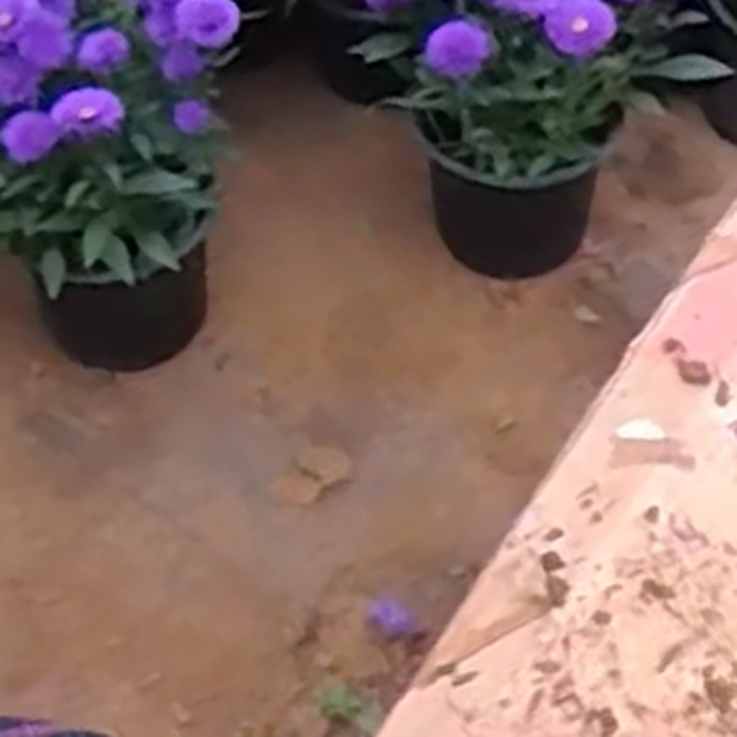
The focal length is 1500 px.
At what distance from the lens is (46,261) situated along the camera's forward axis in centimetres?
101.1

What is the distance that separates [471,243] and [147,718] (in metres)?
0.47

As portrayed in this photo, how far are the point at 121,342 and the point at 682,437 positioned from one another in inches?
19.57

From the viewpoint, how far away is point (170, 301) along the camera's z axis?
1.14 metres

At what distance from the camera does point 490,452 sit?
106.7 centimetres

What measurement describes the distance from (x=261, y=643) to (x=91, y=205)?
303 mm

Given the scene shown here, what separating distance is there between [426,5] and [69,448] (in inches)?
15.87

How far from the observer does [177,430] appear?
3.602 feet

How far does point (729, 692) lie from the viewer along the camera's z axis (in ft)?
2.28

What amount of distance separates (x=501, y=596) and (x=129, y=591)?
35.4cm

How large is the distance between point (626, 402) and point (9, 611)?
1.436 ft

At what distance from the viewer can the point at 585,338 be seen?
1.16 m

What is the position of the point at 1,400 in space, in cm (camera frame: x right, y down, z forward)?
(-27.3, 2.4, 111.9)

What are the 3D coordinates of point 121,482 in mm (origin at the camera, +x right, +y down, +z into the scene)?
(-175, 80, 1064)

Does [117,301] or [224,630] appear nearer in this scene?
[224,630]

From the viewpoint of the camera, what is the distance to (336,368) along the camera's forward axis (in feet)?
3.75

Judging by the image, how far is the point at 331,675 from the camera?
957mm

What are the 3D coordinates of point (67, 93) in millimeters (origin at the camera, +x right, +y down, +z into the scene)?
(-186, -170, 932)

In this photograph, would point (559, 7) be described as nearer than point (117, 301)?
Yes

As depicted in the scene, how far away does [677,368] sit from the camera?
826 mm
